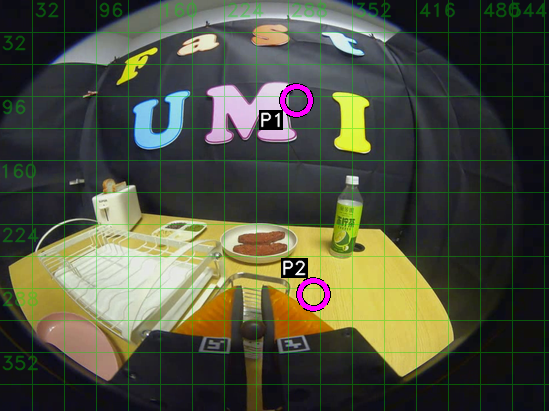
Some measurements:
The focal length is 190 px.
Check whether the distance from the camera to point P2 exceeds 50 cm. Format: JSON {"answer": false}
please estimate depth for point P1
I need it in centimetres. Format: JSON {"answer_cm": 62.9}
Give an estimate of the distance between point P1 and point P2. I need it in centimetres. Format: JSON {"answer_cm": 73.9}
